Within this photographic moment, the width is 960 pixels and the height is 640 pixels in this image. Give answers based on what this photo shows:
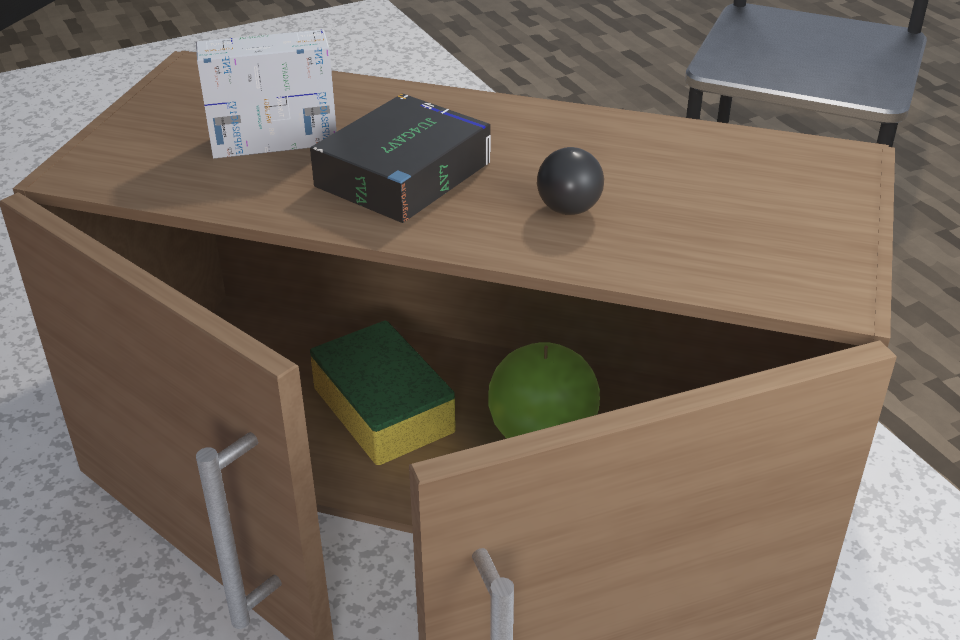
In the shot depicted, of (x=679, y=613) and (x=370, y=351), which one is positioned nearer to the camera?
(x=679, y=613)

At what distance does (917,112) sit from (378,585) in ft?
9.244

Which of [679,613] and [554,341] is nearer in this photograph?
[679,613]

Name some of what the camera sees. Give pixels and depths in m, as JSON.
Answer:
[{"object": "ball", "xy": [570, 181], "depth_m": 0.660}, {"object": "sponge", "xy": [383, 391], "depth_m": 0.844}]

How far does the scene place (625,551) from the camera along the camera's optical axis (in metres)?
0.598

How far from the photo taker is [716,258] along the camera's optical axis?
0.651m

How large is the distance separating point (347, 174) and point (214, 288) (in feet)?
1.102

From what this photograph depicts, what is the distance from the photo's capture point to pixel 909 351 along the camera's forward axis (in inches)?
92.42

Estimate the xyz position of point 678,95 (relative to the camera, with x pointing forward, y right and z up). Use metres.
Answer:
(3.247, 0.561, 0.634)

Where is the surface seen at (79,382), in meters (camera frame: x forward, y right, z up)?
(0.758, -0.264, -0.041)

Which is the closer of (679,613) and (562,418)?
(679,613)

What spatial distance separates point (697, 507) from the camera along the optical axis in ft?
1.963

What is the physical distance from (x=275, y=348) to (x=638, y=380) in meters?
0.298

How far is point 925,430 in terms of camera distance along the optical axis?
2163 mm

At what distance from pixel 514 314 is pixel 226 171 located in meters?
0.286

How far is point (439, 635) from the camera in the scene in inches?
22.97

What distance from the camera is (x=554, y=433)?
53.8 cm

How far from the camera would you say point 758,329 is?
2.837ft
